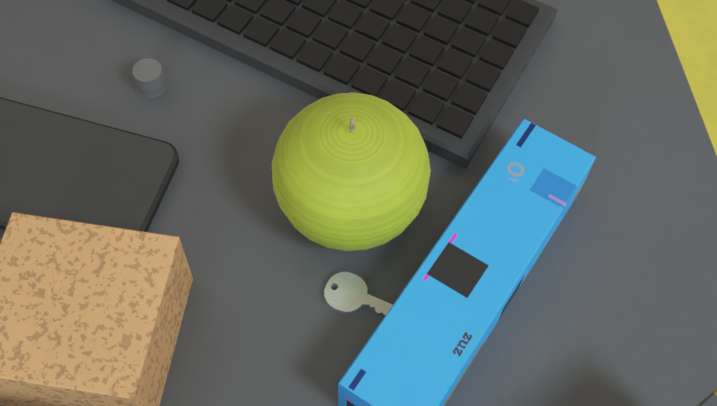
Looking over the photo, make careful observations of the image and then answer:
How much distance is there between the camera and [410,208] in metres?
0.46

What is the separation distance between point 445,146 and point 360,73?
0.227ft

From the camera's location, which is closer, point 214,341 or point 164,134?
point 214,341

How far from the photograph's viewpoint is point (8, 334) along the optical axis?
42.2 centimetres

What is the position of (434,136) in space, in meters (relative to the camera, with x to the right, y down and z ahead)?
(0.044, -0.038, 0.526)

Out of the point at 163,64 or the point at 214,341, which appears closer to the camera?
the point at 214,341

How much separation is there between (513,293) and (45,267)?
238mm

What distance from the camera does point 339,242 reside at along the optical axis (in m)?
0.47

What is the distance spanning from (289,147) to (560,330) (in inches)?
6.82

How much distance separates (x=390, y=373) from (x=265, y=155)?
16.5cm

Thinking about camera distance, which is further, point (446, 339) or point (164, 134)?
point (164, 134)

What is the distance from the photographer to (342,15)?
0.56 metres

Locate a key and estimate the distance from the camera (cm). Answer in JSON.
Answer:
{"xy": [352, 295], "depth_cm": 48.8}

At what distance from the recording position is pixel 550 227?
0.47 metres

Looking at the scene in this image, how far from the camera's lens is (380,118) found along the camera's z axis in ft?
1.50

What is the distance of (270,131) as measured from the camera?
1.779 feet

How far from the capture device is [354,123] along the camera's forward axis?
44.4cm

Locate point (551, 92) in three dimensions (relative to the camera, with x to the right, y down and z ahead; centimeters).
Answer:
(11.9, -6.8, 56.1)
